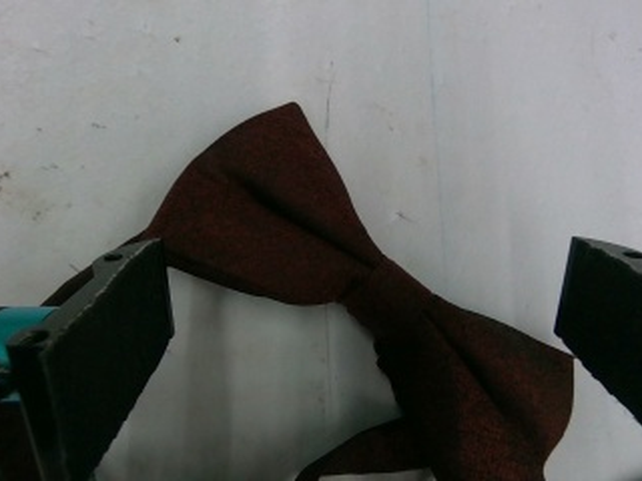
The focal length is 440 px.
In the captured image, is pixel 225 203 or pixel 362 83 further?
pixel 362 83

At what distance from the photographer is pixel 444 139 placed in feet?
0.439

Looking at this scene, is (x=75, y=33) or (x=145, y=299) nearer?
(x=145, y=299)

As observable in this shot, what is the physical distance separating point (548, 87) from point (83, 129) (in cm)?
14.4

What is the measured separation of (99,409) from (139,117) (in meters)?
0.084

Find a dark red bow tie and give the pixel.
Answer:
(344, 291)

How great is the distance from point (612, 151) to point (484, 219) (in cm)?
5.3

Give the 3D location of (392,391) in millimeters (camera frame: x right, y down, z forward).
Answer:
(19, 41, 119)

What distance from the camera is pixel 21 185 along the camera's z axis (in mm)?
113

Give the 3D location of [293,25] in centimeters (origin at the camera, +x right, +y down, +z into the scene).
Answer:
(-0.8, -6.6, 13.4)

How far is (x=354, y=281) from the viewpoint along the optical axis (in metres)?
0.114

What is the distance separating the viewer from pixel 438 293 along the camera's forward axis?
12.4 centimetres

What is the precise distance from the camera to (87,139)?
4.64 inches

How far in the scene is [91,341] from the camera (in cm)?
6.3

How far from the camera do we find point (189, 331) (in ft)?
0.370

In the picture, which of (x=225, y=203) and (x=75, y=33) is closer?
(x=225, y=203)

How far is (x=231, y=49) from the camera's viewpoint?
5.08 inches

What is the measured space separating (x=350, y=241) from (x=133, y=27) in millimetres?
92
